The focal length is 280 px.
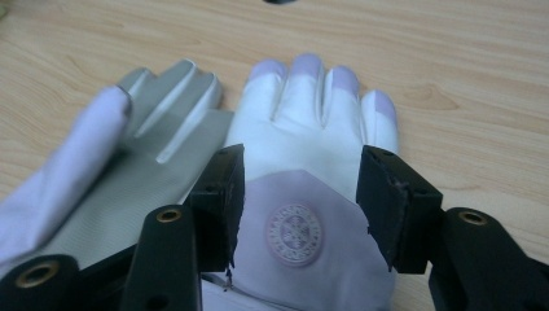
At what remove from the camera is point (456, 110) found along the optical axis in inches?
8.14

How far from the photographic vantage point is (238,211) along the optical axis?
0.091m

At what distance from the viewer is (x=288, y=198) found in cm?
14.1

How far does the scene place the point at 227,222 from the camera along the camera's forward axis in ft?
0.244

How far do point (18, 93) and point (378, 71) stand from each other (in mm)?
326

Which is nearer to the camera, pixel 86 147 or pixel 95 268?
pixel 95 268

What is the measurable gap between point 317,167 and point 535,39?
0.773 ft

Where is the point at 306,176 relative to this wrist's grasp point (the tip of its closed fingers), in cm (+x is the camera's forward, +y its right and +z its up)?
(3.6, 0.8, -0.5)

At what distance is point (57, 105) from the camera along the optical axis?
0.249 meters

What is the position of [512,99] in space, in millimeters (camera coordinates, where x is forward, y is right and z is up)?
(207, 177, 42)

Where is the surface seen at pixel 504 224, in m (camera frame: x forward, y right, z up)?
(0.164, 0.135, -0.041)

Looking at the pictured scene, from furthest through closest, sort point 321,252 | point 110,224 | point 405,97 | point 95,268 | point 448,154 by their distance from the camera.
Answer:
point 405,97
point 448,154
point 110,224
point 321,252
point 95,268

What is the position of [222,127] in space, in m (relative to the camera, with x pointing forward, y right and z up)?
(0.196, -0.036, 0.019)

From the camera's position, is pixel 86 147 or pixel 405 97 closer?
pixel 86 147

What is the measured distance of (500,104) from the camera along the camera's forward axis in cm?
20.6

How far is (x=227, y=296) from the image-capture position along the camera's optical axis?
12.6 cm

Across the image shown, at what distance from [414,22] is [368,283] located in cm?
24.0

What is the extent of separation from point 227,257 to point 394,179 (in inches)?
1.99

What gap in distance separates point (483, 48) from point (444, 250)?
24.8 cm

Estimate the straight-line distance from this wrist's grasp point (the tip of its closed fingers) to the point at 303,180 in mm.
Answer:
36

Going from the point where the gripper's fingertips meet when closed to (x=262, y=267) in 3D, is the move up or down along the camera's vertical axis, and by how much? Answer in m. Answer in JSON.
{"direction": "down", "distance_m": 0.045}

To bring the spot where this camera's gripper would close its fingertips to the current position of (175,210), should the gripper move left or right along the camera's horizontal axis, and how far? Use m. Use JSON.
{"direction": "left", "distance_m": 0.034}

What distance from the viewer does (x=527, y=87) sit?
211mm

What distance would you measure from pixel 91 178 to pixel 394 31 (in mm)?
266

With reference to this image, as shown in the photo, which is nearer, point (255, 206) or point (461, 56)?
point (255, 206)

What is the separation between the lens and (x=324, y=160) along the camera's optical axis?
155 mm

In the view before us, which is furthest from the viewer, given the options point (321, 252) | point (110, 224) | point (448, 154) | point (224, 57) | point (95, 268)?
point (224, 57)
